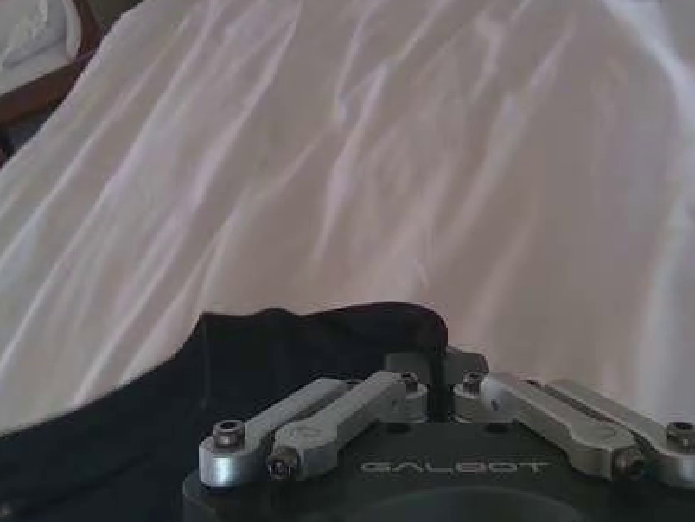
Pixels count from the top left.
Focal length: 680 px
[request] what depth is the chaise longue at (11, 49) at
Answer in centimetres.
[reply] 283.4
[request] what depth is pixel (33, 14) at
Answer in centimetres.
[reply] 284.6
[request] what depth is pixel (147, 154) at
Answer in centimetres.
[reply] 75.8
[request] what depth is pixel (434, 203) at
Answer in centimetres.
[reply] 46.5
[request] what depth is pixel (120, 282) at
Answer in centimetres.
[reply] 58.8
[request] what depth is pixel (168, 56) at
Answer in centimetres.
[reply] 104.9
